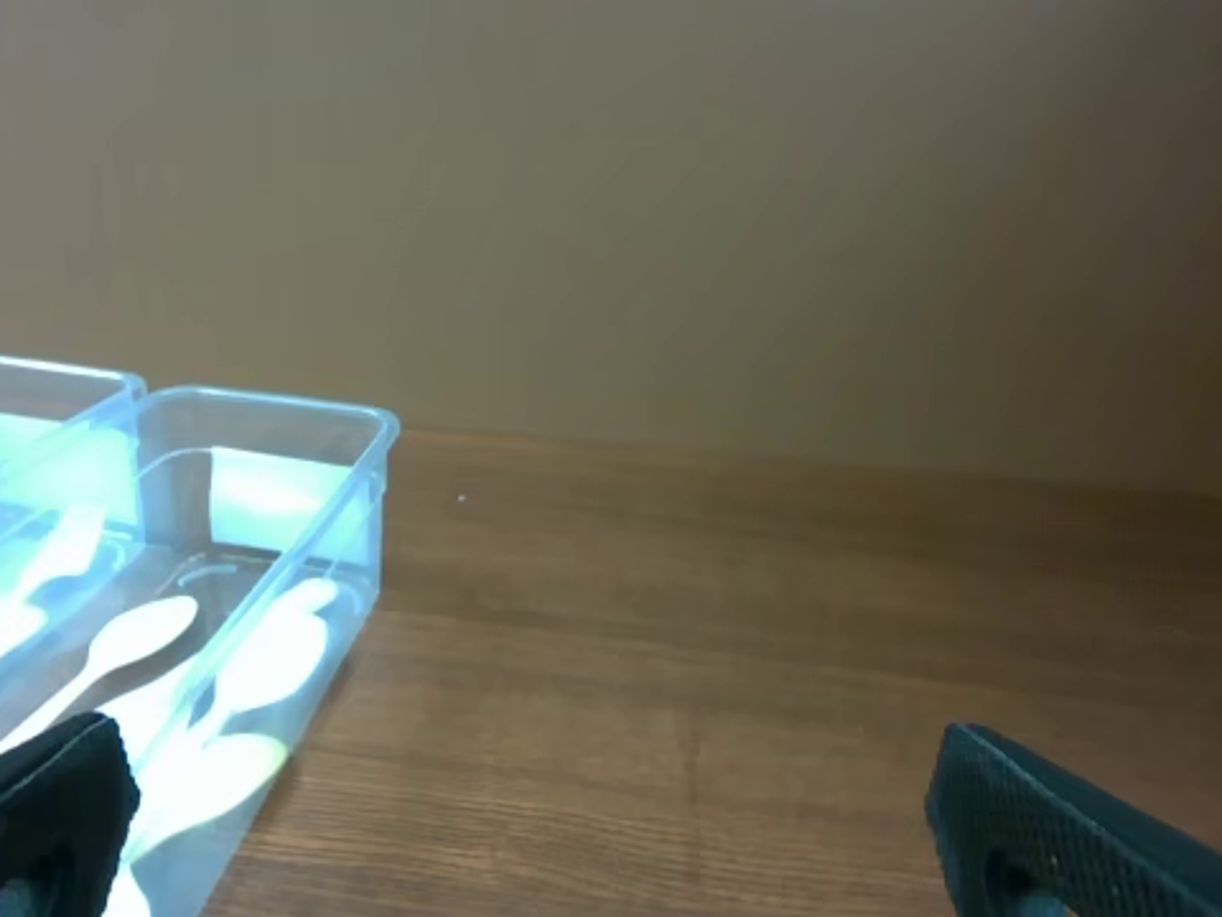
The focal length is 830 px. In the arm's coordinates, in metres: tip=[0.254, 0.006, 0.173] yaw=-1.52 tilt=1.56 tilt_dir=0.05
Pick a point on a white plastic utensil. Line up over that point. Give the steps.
White plastic utensil: pixel (156, 622)
Going straight down, the gripper lands: below the image
Offset right in the image ≈ -0.168 m
Offset up in the image ≈ 0.253 m
Image right, in the arm's axes = (cos(yaw), sin(yaw)) = (cos(-1.52), sin(-1.52)) = (0.051, -0.999)
Image up, in the arm's axes = (-sin(yaw), cos(yaw)) = (0.999, 0.051)
Move = offset right × image right + offset up × image up = -0.168 × (0.051, -0.999) + 0.253 × (0.999, 0.051) = (0.244, 0.181) m
Goal = tip + move = (0.254, 0.006) + (0.244, 0.181) = (0.498, 0.187) m
Length of the move = √(0.244² + 0.181²) = 0.304 m
Already lined up (within 0.02 m)? 0.304 ≥ 0.02, so no
